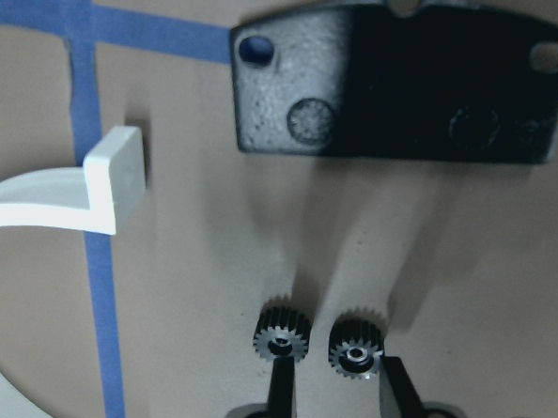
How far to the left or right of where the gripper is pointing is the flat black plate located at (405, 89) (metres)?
0.015m to the right.
